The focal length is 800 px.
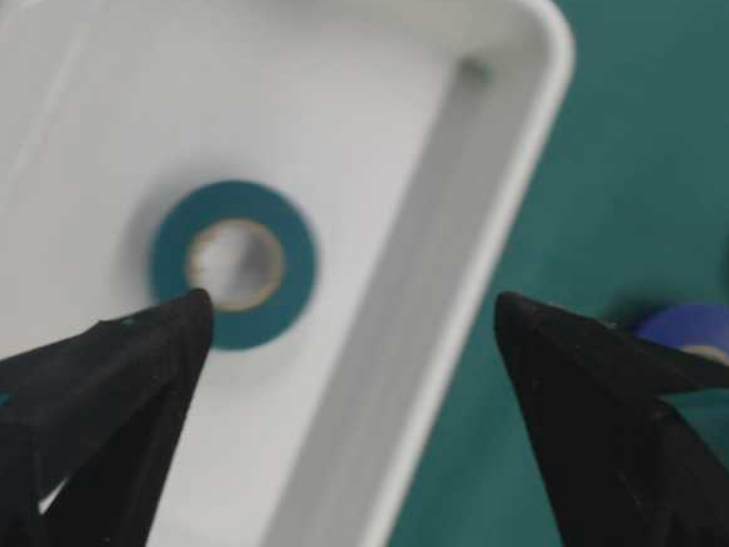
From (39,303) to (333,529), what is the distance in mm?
154

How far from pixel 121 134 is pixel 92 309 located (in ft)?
0.249

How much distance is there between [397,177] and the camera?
0.359 metres

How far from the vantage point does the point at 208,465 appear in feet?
1.114

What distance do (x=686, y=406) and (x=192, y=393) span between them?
0.293 feet

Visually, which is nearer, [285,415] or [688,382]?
[688,382]

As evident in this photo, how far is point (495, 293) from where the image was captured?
14.31 inches

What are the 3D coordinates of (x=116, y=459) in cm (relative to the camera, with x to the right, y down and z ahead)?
(-4.1, 3.1, 13.1)

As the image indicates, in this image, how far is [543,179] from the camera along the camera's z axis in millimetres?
370

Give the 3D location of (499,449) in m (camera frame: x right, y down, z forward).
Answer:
(0.060, 0.079, 0.359)

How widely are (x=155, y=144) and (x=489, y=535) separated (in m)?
0.225

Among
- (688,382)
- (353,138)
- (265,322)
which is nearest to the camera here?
(688,382)

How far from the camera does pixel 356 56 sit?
14.17 inches

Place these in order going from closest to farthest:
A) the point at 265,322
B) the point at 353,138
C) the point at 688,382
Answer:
the point at 688,382, the point at 265,322, the point at 353,138

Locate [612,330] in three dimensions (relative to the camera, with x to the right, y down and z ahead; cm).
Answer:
(4.1, 1.0, 13.5)

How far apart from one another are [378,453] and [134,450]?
198mm

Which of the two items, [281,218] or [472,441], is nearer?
[281,218]

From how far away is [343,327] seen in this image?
1.153 ft

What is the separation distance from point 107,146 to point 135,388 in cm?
24.5

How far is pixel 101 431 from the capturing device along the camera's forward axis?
0.106 m

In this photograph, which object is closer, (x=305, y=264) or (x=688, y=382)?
(x=688, y=382)

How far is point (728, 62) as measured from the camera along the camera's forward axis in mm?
387

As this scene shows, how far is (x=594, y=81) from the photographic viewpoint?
14.82 inches
